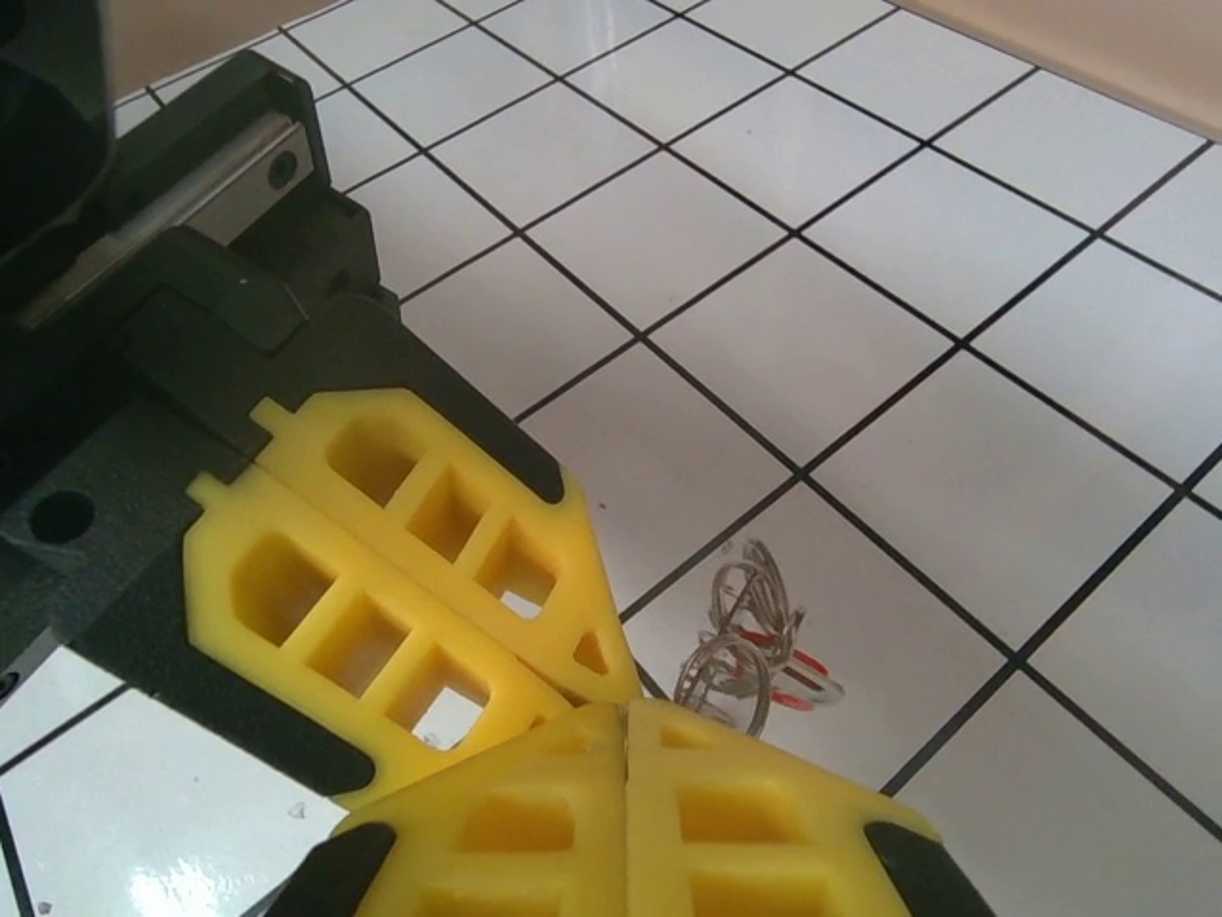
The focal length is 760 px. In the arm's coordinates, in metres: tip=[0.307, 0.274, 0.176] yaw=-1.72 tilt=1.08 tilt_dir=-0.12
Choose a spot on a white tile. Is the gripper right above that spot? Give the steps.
White tile: at (990, 491)
Going straight down, the gripper lands at: (663, 894)
Error right in the image ≈ 0.132 m
Error up in the image ≈ 0.132 m
Image right, in the arm's axes = (cos(yaw), sin(yaw)) = (cos(-1.72), sin(-1.72)) = (-0.149, -0.989)
Image up, in the arm's axes = (-sin(yaw), cos(yaw)) = (0.989, -0.149)
Move = error right * image right + error up * image up = 0.132 * (-0.149, -0.989) + 0.132 * (0.989, -0.149) = (0.111, -0.150) m
Goal = tip + move = (0.307, 0.274) + (0.111, -0.150) = (0.418, 0.124) m
Length of the move = sqrt(0.111^2 + (-0.150)^2) = 0.187 m
Lined up (within 0.02 m)? 0.187 >= 0.02, so no
